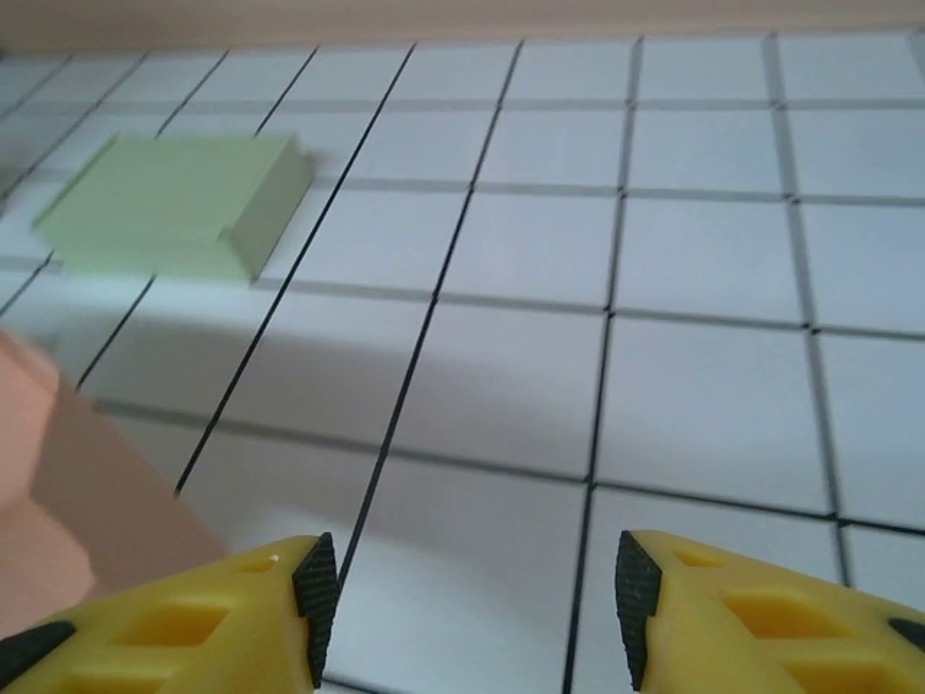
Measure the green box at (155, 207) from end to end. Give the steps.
Real size ≈ 16.5 cm
Edges: (48, 207), (297, 207)
Size in pixels = 297 − 48 = 249 px
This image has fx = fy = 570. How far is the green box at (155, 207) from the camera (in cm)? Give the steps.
Depth = focal length × real size ÷ size in pixels = 570 × 16.5 ÷ 249 = 37.8 cm
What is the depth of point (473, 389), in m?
0.295
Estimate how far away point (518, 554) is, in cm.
24.3
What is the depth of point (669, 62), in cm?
44.7
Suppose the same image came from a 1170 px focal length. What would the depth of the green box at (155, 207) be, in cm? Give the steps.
Depth = focal length × real size ÷ size in pixels = 1170 × 16.5 ÷ 249 = 77.5 cm
